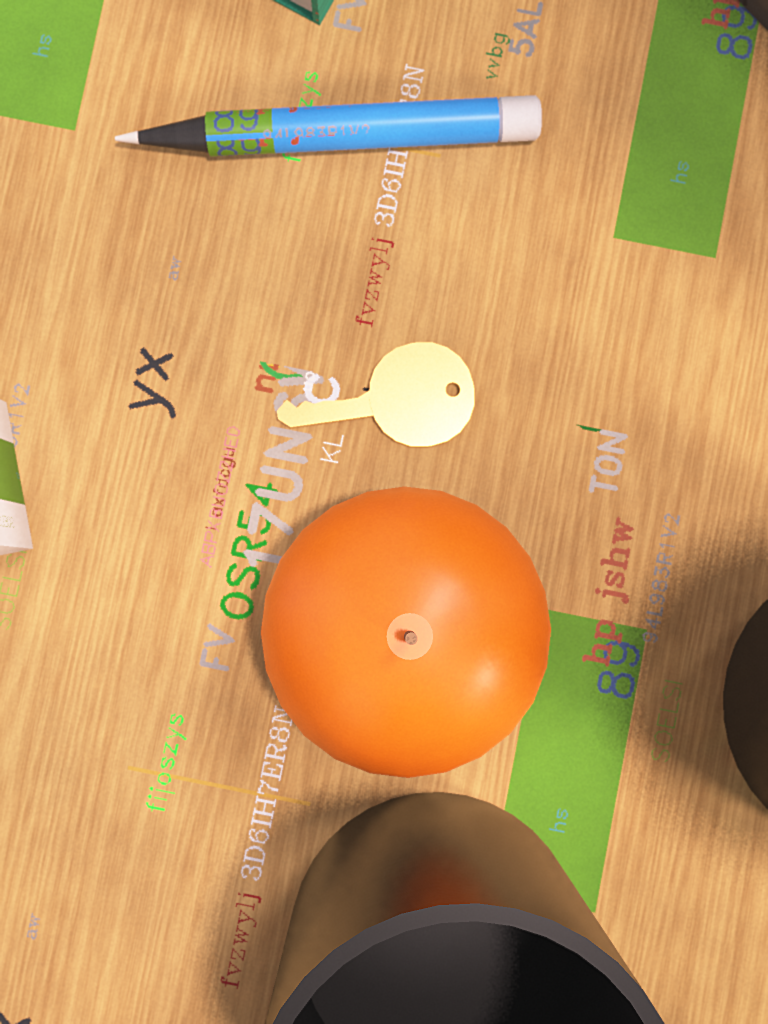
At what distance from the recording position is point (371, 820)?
0.280m

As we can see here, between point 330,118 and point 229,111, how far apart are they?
2.7 cm

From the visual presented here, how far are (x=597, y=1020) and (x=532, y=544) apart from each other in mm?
115

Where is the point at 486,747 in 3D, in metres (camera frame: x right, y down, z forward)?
(0.023, 0.053, 0.254)

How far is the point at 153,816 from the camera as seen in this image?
0.296 metres

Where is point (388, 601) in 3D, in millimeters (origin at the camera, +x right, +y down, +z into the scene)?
(1, 19, 239)

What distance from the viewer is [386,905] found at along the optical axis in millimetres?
202

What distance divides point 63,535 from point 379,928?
151 mm

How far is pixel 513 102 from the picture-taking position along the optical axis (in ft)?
0.977

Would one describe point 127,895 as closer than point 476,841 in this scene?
No

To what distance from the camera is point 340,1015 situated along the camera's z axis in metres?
0.289

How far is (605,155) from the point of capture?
30.8 centimetres

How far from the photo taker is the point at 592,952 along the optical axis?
0.634 feet

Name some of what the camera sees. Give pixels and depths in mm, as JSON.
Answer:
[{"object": "key", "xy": [402, 398], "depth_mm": 300}]

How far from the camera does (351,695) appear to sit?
0.240 meters

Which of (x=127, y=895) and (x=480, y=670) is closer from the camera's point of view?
(x=480, y=670)

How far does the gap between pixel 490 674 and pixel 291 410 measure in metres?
0.097
